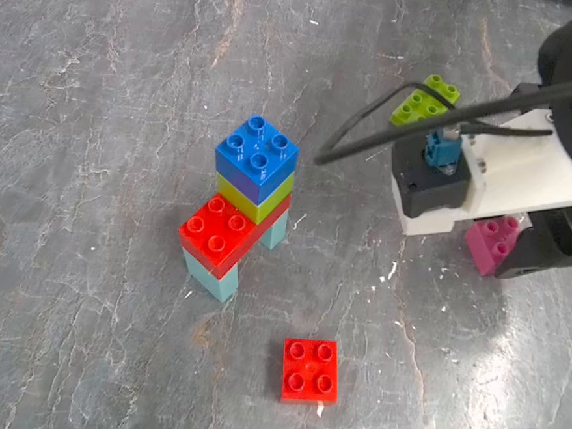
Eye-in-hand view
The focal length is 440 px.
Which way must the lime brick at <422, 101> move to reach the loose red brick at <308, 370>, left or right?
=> Left.
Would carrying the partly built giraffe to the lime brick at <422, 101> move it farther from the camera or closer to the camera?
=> Farther.
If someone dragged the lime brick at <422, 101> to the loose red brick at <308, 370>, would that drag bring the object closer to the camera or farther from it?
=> Closer.
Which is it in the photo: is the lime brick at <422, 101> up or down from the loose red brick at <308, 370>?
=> Up.
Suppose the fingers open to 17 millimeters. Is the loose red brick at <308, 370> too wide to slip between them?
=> Yes.
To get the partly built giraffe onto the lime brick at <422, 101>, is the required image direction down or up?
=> Up.
